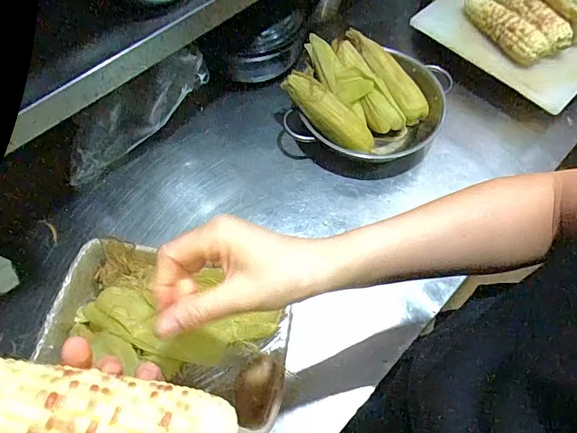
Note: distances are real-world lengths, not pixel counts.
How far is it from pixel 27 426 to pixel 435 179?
0.719m

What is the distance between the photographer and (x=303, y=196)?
2.435 ft

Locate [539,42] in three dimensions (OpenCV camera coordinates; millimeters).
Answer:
(472, -328, 782)

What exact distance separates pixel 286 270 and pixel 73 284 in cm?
39.8

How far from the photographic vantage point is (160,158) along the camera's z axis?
761mm

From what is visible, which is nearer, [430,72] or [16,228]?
[16,228]

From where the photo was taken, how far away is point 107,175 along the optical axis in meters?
0.739

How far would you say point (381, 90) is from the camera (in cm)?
78.1

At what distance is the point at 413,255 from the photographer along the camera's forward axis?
317 mm

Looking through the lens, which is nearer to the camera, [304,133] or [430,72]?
[304,133]

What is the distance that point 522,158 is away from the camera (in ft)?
2.691

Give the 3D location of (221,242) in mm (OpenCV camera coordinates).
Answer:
(-45, 17, 277)

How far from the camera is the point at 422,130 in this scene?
2.622 ft

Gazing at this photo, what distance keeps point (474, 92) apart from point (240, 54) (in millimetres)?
465

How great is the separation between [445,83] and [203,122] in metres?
0.477

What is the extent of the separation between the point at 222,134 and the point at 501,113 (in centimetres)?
55.4

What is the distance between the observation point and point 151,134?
75.1 cm

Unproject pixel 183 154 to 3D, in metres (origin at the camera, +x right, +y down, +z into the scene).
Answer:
(-0.194, -0.116, 0.772)

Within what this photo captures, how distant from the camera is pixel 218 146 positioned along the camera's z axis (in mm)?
782

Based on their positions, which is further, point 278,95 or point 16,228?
point 278,95

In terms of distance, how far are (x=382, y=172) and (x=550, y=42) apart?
406mm
